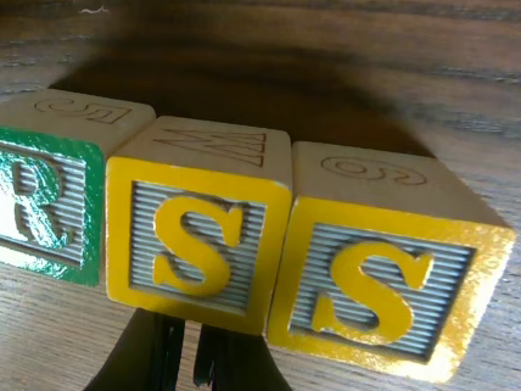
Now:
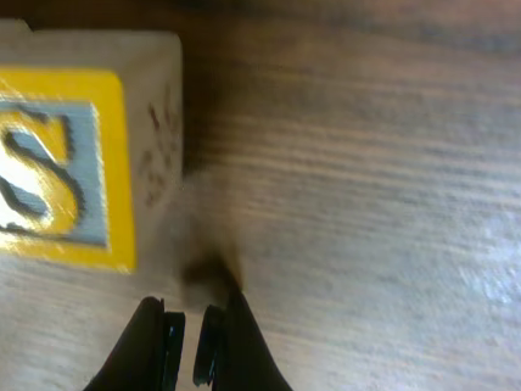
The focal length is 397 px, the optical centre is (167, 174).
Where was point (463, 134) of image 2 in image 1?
out of view
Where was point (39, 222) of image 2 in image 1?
[360, 331]
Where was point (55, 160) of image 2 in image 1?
[406, 277]
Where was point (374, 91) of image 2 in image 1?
out of view
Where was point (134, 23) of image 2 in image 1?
[394, 139]
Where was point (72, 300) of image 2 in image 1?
hidden
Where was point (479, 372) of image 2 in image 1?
out of view
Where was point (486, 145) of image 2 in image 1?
out of view
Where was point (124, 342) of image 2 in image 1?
on the gripper
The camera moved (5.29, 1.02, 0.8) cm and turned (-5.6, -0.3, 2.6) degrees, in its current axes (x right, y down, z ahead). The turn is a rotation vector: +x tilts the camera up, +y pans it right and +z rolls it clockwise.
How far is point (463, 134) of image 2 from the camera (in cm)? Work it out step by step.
In image 1: out of view, so can't triangulate
Estimated depth ≈ 6.6 cm
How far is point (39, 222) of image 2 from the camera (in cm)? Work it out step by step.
In image 1: (360, 331)
Lens distortion: small
Without the rotation = (360, 331) rotated by (5.6, 0.3, -2.6) degrees = (362, 279)
Shift in x = 362 - 39 = 323 px
Pixels from centre = 362 - 167 = 195 px
Depth = (focal length × move right - pixels from centre × move ahead) / shift = (397 × 5.29 - 195 × 0.8) / 323 = (2100.13 - 156) / 323 = 1944.13 / 323 = 6.0 cm
